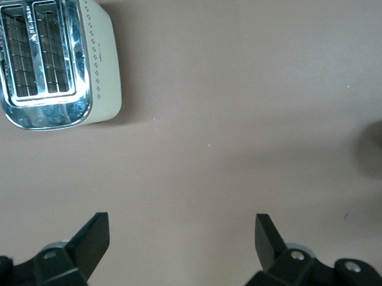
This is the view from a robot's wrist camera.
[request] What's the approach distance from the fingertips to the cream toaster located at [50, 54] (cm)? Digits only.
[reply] 26.7
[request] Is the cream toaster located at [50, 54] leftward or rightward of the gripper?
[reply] left
